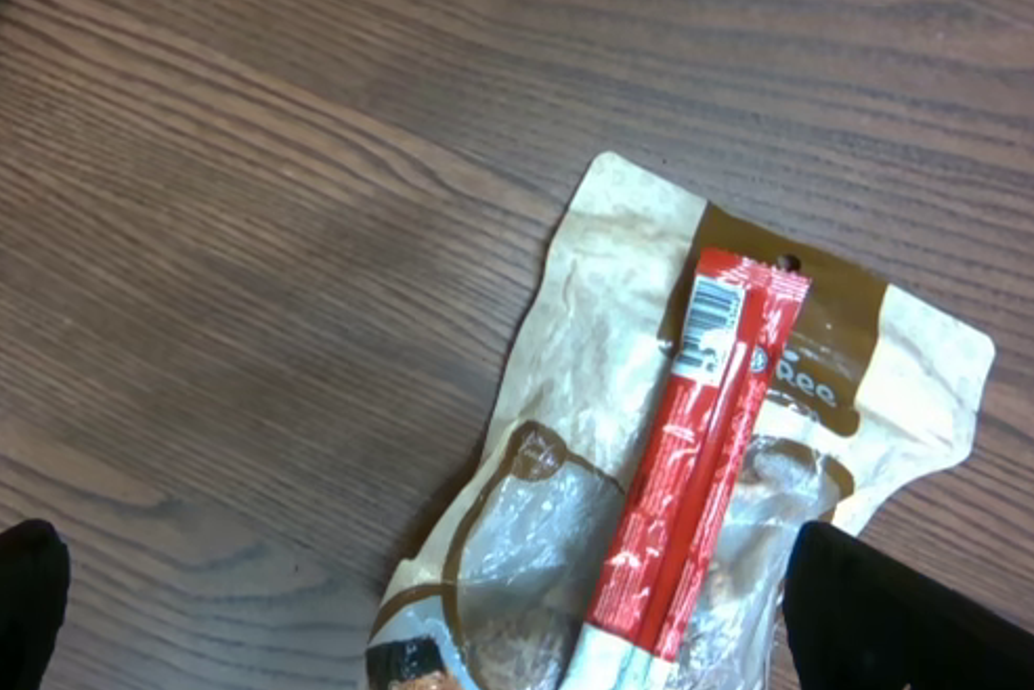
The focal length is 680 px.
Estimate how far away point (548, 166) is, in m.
0.26
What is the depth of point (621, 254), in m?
0.24
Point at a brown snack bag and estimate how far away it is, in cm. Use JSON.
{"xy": [865, 424], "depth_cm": 22.4}
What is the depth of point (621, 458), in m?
0.23
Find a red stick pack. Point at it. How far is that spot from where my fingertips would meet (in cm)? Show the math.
Where the fingertips would meet: at (411, 562), depth ≈ 9.5 cm
Red stick pack: at (747, 296), depth ≈ 21.4 cm
Ahead = object depth − fingertip depth = 21.4 − 9.5 = 11.9 cm
Right of the fingertips ≈ 10.5 cm
Down from the fingertips ≈ -4.1 cm
Total distance = √(ahead² + right² + down²) = √(11.9² + 10.5² + (-4.1)²) = 16.4 cm
